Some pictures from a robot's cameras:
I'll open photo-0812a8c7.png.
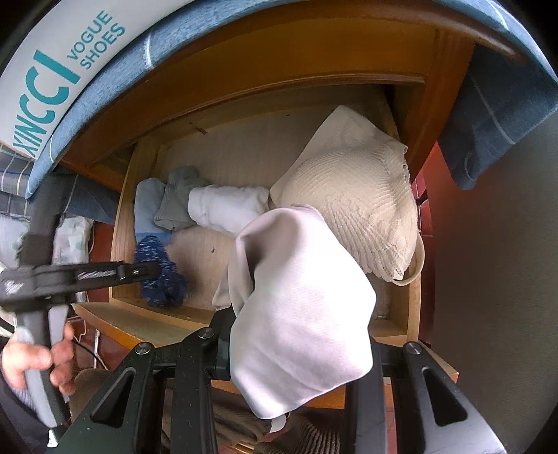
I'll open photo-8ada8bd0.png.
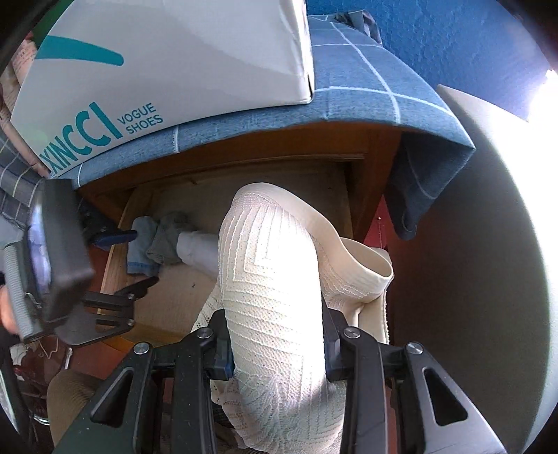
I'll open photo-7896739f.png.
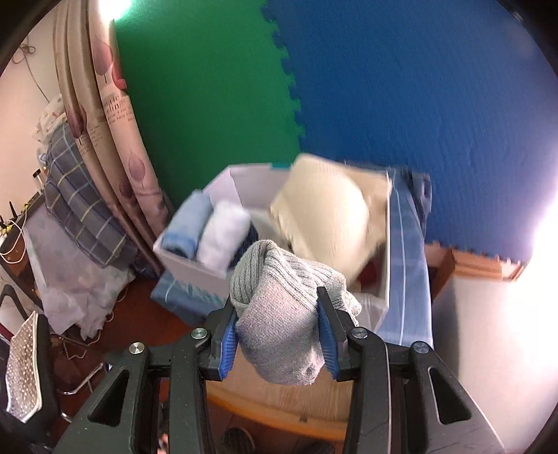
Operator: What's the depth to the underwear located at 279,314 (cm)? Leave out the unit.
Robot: 9.0
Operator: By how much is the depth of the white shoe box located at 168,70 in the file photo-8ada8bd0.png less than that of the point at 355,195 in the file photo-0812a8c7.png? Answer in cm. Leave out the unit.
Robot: 6.8
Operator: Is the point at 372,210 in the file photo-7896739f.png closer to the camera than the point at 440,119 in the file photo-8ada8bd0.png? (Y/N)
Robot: N
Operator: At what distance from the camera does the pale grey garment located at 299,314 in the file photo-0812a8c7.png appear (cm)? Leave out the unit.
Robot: 6.0
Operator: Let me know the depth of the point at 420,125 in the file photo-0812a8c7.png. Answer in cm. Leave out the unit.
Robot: 13.6
